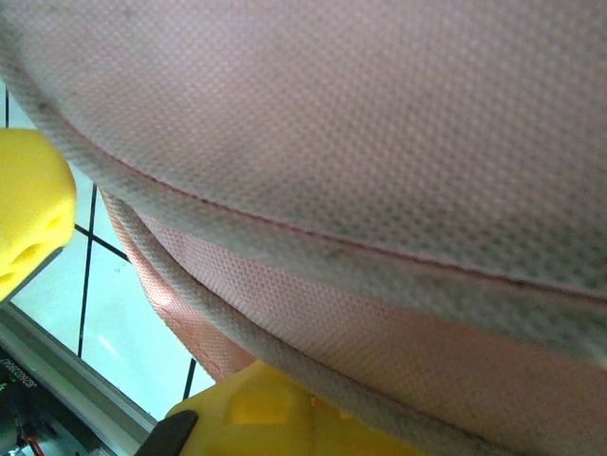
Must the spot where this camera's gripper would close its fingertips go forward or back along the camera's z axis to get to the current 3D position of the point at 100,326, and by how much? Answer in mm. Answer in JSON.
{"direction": "forward", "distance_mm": 161}

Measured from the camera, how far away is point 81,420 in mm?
291

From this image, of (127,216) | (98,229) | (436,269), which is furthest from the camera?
(98,229)

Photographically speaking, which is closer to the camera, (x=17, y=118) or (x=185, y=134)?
(x=185, y=134)

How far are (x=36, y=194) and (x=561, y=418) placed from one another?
11.2 centimetres

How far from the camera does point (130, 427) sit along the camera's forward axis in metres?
0.266

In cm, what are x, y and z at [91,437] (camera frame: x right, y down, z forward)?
(-16.3, 15.7, 28.5)

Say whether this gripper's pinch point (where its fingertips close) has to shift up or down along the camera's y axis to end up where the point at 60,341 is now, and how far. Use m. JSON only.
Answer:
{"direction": "down", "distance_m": 0.049}

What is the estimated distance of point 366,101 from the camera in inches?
2.40

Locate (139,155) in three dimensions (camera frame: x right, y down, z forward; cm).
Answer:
(-3.1, -1.4, 7.0)

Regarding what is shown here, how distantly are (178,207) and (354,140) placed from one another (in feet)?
0.107

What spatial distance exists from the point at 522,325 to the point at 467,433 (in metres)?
0.018

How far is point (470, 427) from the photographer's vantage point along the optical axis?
0.205ft

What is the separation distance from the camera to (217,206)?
6.4 centimetres

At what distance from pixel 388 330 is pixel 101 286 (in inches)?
9.30

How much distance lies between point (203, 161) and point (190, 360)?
181 millimetres

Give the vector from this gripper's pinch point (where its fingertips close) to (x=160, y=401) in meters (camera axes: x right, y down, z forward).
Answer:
(-0.093, 0.074, 0.145)

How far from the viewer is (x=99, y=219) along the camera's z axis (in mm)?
234

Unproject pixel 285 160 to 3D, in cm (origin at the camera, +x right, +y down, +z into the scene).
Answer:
(-0.3, -1.2, 6.2)

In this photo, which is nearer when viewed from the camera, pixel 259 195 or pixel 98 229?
pixel 259 195

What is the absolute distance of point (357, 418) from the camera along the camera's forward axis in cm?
6.3

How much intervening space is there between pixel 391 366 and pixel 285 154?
0.040m

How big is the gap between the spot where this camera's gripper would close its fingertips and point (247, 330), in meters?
0.029

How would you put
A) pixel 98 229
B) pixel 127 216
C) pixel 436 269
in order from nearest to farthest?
pixel 436 269, pixel 127 216, pixel 98 229

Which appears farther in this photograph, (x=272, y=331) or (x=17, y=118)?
(x=17, y=118)

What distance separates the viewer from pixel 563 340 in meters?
0.051

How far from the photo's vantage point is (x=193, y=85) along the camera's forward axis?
0.069m
